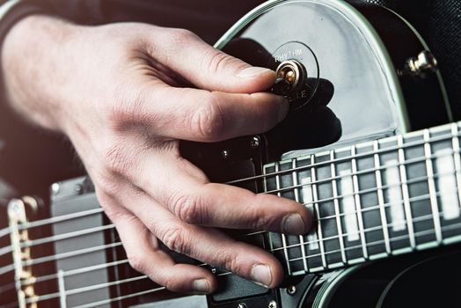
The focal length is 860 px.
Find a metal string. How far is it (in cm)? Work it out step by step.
Position in the image: (278, 249)
Edges: (21, 284), (429, 214)
Apparent size = √((429 − 21)² + (284 − 214)²) = 414 px
Physical size ≈ 22.0 cm
Distance from the camera = focal length × physical size ÷ apparent size = 860 × 22.0 ÷ 414 = 45.7 cm
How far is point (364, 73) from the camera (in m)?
0.41
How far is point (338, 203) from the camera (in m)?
0.41
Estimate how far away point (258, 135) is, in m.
0.45
